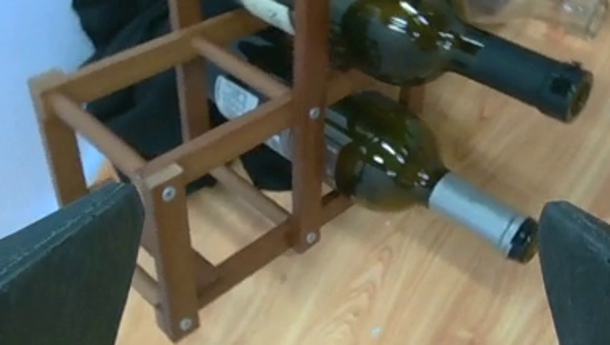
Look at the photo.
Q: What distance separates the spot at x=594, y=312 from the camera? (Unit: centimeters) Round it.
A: 12 cm
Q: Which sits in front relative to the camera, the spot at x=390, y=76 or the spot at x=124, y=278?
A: the spot at x=124, y=278
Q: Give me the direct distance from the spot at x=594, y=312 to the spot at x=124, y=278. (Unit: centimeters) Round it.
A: 9 cm
